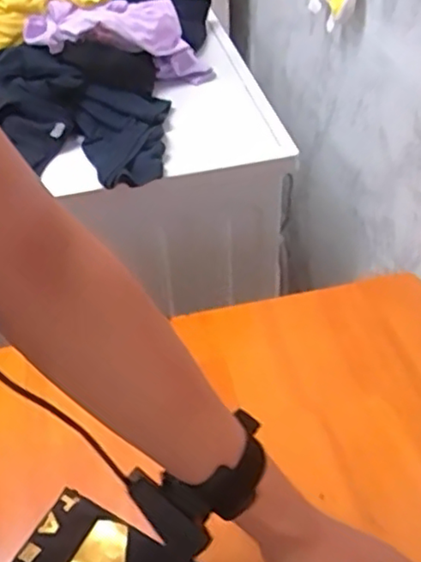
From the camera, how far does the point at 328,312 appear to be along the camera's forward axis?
0.781 m

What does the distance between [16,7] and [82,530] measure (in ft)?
2.315

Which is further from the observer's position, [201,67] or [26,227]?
[201,67]

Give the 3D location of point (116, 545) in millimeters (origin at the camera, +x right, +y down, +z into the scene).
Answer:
(-87, 238, 594)

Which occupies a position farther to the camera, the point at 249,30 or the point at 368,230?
the point at 249,30

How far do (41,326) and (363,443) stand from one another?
0.412 metres

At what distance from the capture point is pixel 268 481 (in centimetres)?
46.0

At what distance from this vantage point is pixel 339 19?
0.856m

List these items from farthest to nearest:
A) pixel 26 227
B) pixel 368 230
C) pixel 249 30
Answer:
1. pixel 249 30
2. pixel 368 230
3. pixel 26 227

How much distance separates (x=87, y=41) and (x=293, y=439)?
631 mm

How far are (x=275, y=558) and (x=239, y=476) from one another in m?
0.061

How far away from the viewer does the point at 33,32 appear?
87.7 cm

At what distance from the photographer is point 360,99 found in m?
0.913

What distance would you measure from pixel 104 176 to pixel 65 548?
17.94 inches

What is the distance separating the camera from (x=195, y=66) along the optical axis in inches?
39.30

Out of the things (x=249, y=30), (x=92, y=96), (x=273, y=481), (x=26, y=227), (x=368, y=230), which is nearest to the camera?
(x=26, y=227)

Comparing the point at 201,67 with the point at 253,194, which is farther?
the point at 201,67

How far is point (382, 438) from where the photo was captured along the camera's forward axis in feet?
2.209

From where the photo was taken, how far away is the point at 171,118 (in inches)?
36.85

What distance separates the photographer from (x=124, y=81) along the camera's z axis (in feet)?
3.055

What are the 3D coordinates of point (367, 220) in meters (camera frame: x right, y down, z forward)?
(0.238, -0.095, 0.988)

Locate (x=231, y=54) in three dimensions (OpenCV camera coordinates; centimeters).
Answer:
(3.8, -39.5, 108.2)

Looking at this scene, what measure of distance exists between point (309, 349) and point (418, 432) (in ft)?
0.465
